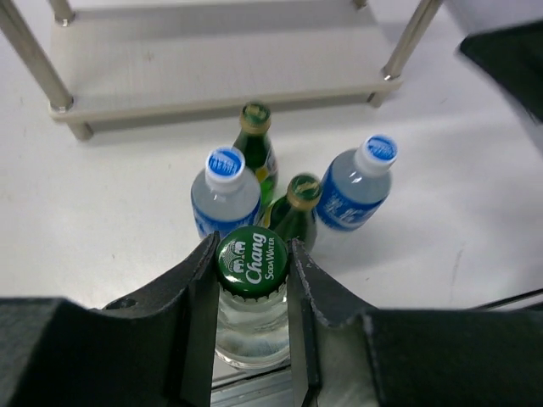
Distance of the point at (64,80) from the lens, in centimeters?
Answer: 43.0 cm
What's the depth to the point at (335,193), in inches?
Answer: 12.1 in
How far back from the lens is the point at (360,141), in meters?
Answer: 0.525 m
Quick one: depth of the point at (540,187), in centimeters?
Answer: 52.9 cm
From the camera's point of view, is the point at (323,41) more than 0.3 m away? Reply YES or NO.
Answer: YES
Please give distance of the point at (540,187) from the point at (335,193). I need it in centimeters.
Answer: 43.6 cm
